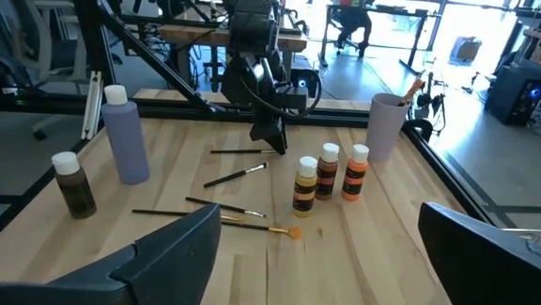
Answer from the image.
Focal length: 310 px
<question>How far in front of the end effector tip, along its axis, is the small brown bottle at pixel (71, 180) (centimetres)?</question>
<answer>Approx. 28.4 centimeters.</answer>
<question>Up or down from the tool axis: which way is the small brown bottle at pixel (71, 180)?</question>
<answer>Down.</answer>
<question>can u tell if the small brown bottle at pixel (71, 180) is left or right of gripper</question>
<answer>Left.</answer>
